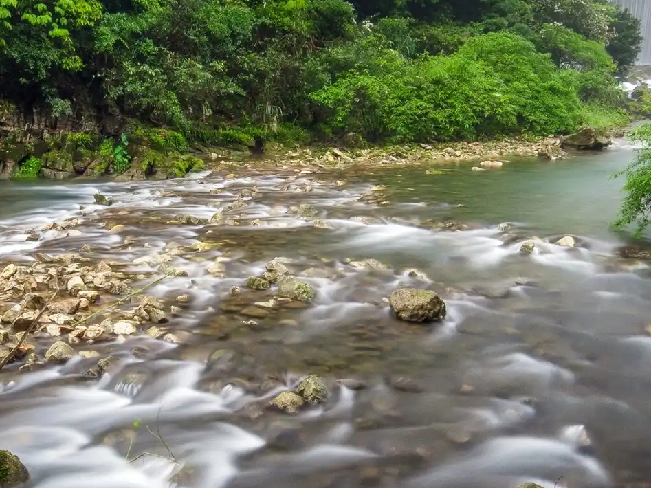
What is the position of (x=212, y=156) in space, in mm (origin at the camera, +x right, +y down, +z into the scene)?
(-2493, -1911, 15615)

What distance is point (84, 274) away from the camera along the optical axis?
22.4ft

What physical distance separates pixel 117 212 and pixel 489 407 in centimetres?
726

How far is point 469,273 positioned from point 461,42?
16.3 meters

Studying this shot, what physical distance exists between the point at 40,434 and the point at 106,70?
12053mm

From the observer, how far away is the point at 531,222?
10.4m

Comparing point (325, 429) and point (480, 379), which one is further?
point (480, 379)

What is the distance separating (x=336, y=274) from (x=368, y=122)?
35.6 ft

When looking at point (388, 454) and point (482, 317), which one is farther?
point (482, 317)

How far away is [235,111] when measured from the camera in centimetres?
1698

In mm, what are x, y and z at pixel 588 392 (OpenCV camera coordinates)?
(1747, 995, 5122)

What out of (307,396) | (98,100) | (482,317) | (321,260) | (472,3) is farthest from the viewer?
(472,3)

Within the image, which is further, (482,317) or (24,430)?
(482,317)

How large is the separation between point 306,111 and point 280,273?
35.8 ft

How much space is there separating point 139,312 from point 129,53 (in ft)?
34.1

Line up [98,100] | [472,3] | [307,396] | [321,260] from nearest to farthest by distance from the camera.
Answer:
[307,396]
[321,260]
[98,100]
[472,3]

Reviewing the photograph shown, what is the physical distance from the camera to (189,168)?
572 inches

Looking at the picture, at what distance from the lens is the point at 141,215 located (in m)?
10.3

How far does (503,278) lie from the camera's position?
7.63m

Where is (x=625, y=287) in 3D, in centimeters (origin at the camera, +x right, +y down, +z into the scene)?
(290, 42, 748)

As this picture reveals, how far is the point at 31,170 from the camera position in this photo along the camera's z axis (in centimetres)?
1375

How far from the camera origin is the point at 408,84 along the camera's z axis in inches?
707

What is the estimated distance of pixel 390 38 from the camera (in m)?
21.1
